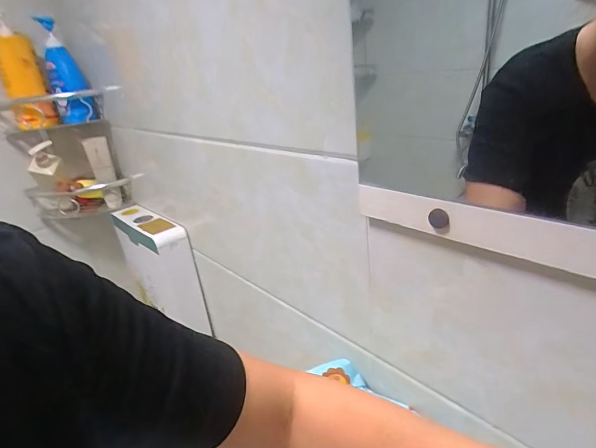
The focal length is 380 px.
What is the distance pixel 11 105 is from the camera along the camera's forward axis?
1.175 m

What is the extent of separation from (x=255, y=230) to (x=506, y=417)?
490mm

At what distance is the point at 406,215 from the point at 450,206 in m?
0.049

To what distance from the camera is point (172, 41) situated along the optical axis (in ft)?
2.366

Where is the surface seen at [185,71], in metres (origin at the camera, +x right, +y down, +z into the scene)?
(-0.216, -0.293, 0.724)

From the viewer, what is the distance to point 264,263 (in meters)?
0.735

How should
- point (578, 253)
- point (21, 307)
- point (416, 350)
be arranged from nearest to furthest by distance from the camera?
1. point (21, 307)
2. point (578, 253)
3. point (416, 350)

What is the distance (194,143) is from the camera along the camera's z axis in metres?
0.773

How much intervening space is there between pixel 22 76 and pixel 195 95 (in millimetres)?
789

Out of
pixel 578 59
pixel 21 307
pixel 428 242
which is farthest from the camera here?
pixel 578 59

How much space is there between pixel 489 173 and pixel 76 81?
1.154 meters

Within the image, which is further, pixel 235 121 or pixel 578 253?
pixel 235 121

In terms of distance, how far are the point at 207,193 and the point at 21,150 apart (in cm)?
81.5

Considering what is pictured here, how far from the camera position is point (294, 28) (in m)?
0.400

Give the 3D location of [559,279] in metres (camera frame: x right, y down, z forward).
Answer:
(0.222, 0.047, 0.316)

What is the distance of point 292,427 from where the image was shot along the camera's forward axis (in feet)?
0.959

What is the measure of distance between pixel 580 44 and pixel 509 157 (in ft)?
0.692

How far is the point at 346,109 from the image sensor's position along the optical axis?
45.0 cm

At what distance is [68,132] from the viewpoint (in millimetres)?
1364

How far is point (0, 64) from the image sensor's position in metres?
1.119

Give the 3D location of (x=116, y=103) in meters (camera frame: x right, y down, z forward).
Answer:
(-0.545, -0.363, 1.137)

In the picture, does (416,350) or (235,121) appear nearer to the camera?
(416,350)

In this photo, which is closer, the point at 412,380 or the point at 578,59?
the point at 412,380
